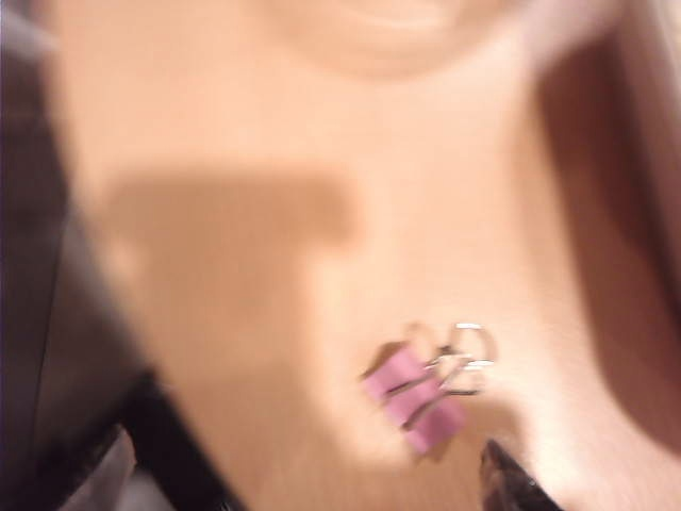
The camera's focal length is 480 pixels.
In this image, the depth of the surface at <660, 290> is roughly 14 cm.
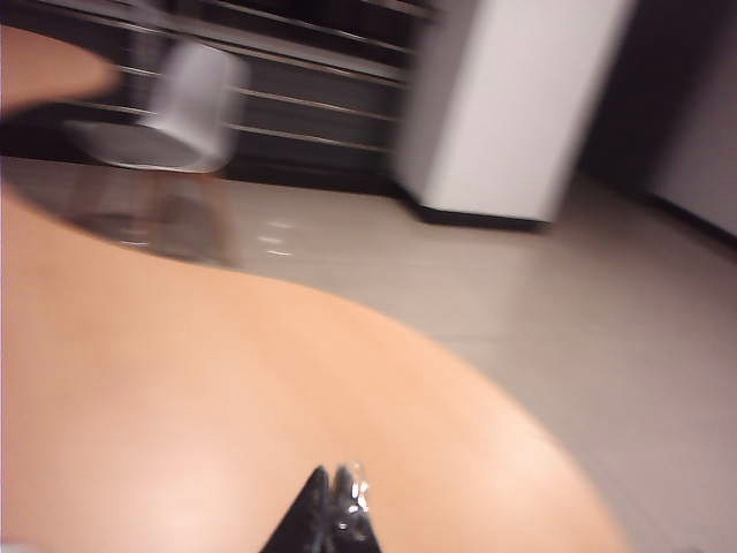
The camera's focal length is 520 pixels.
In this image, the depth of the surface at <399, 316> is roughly 225 cm.
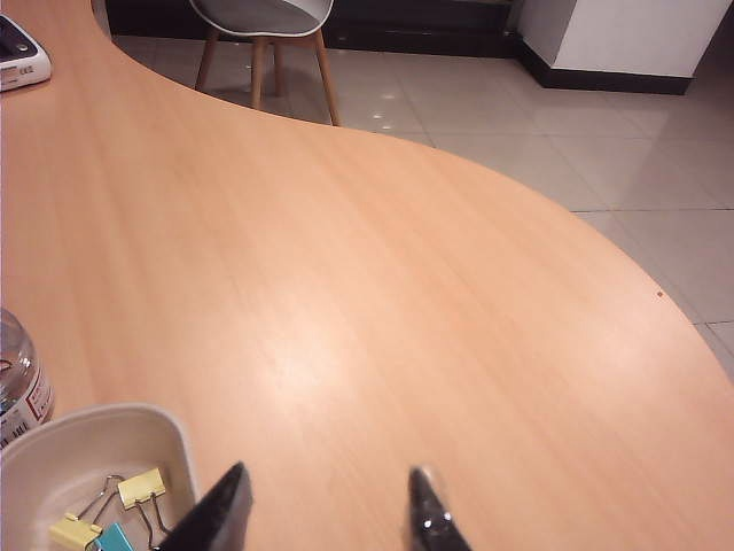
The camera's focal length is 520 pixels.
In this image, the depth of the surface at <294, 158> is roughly 69 cm.
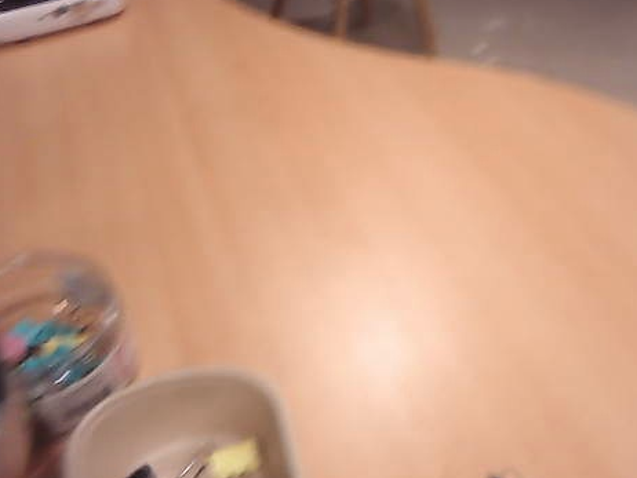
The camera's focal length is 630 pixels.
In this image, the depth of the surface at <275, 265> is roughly 50 cm.
